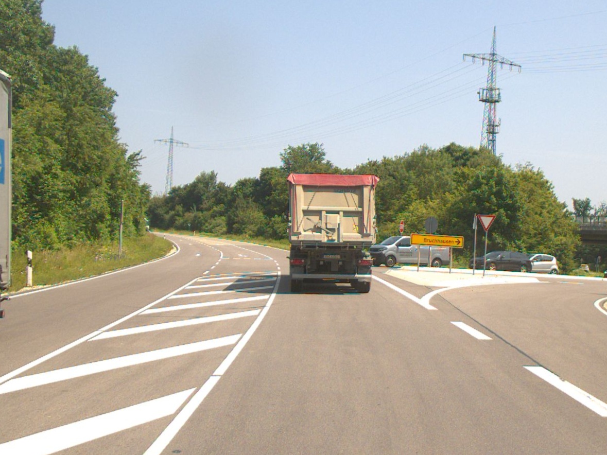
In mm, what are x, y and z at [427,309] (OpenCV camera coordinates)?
(2913, 1831, 19378)

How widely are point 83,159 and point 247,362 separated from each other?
1680 inches

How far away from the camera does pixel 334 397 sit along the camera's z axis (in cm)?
818

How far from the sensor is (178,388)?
870 centimetres

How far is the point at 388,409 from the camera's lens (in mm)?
7520

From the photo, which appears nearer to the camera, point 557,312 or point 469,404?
point 469,404

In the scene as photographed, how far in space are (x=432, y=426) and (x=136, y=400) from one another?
2843mm

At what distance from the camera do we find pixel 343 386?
873 cm

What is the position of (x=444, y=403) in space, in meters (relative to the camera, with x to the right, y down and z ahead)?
(1.35, 1.60, 7.87)

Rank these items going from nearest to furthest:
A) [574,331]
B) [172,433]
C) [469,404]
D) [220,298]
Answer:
[172,433] → [469,404] → [574,331] → [220,298]

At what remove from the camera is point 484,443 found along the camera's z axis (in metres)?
6.29

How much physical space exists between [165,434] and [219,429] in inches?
17.1

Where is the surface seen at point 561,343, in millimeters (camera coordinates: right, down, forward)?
(4101, 1757, 12935)

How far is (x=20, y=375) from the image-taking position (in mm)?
9324

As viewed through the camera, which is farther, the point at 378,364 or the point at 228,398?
the point at 378,364

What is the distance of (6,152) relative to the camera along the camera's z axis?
13.4 metres

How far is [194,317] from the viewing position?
16421 millimetres

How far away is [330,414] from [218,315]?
984 centimetres

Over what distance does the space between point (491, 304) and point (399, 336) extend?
8.28 m

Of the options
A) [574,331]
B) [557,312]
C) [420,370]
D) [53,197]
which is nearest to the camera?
[420,370]

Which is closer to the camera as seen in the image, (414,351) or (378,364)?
(378,364)

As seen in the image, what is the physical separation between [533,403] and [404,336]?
5.86m

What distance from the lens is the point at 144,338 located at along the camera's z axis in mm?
12919
